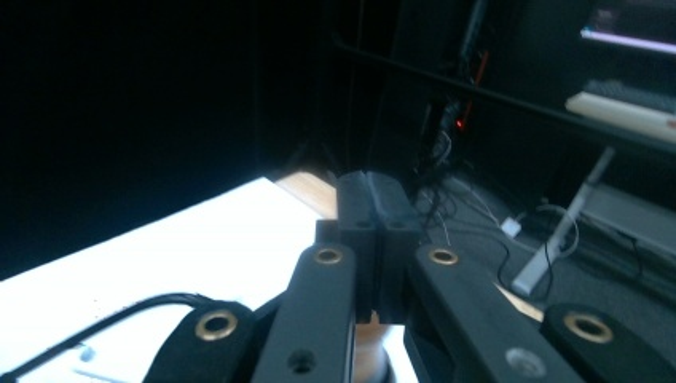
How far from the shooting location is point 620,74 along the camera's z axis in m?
1.358

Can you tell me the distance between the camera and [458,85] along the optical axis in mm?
1032

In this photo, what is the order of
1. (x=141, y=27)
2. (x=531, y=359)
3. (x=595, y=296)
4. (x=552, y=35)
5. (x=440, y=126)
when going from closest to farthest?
(x=531, y=359) → (x=141, y=27) → (x=595, y=296) → (x=552, y=35) → (x=440, y=126)

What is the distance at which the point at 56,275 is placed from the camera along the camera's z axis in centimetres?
41.2

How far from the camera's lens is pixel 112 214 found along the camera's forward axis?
96.7 cm

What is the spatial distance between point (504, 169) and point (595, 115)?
0.764 metres

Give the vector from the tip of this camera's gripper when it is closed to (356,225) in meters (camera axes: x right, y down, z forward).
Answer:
(-0.004, 0.001, -0.032)

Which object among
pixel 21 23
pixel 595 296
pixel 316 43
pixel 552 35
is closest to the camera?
pixel 21 23

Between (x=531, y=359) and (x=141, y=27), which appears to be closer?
(x=531, y=359)

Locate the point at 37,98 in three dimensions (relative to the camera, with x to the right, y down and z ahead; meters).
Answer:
(-0.638, -0.198, 0.732)

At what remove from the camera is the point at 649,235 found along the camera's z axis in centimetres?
132.6

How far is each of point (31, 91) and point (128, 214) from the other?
0.395m

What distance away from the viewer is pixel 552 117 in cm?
89.1

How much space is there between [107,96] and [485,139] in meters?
1.679

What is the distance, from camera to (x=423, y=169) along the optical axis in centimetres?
187.6

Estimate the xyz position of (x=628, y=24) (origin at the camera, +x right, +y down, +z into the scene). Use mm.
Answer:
(1106, -631, 1307)

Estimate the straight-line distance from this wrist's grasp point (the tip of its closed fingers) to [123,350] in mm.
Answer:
359

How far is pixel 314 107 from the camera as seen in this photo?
1.367 metres

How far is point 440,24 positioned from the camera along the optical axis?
1419 millimetres

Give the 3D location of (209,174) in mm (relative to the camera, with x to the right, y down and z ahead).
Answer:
(-425, -55, 1152)

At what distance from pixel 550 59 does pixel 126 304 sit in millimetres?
1814

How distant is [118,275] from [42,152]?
57.2cm

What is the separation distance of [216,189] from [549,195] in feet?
4.665

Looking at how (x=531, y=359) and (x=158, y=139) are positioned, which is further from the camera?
(x=158, y=139)

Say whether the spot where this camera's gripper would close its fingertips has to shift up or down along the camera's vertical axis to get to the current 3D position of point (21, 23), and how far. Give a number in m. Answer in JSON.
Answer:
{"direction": "up", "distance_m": 0.329}

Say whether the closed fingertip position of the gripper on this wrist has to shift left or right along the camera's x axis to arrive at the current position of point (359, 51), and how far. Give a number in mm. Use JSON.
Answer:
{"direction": "right", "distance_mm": 70}

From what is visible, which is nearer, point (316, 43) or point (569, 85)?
point (316, 43)
